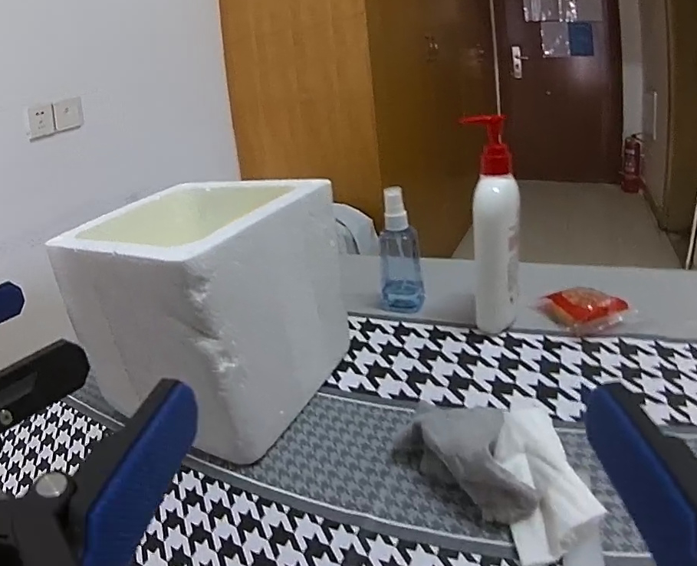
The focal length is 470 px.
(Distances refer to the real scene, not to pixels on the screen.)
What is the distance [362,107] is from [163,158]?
2.210 feet

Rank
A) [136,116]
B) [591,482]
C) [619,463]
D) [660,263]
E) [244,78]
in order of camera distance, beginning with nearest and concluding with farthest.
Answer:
[619,463], [591,482], [136,116], [244,78], [660,263]

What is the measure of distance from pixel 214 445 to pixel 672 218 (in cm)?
287.9

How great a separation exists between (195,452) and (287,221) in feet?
0.623

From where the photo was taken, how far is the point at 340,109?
148.2 cm

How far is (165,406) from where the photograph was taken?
100 millimetres

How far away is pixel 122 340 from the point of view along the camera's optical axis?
309 mm

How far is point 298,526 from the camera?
26.4cm

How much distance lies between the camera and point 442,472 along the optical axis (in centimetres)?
27.8

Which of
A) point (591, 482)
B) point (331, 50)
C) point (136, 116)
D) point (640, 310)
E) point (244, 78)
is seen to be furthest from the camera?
point (244, 78)

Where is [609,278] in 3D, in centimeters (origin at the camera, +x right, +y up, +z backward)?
(30.0, 0.1, -48.3)

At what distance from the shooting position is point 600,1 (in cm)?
275.5

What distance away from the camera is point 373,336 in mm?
458

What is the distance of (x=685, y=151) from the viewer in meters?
2.097

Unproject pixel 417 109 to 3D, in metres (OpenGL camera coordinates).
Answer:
(0.272, 0.700, -1.789)

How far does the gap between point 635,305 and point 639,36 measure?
3539mm

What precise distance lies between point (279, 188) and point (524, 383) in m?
0.258

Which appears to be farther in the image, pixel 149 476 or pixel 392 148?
pixel 392 148

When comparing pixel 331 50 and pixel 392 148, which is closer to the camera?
pixel 331 50

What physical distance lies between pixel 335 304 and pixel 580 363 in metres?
0.218

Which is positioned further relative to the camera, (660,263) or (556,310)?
(660,263)

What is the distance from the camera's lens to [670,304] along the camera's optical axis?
1.347 feet

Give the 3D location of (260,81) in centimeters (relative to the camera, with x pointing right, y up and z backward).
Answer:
(-32.9, 71.8, -156.5)
